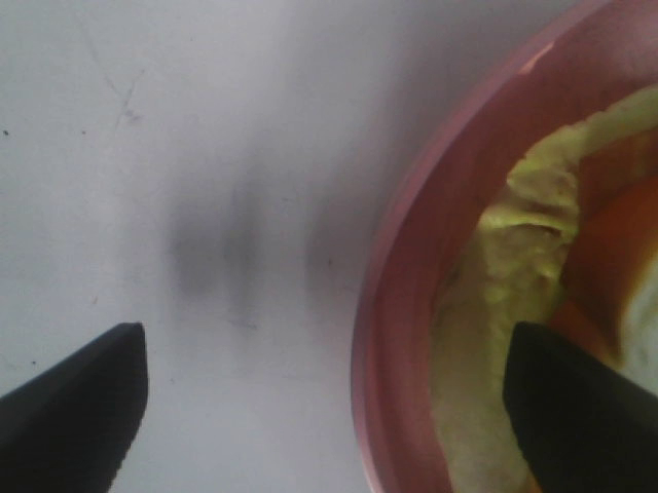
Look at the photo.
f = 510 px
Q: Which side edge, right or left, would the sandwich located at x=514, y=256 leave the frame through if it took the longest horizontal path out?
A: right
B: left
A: B: left
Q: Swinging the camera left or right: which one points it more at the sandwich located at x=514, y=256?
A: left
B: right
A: B: right
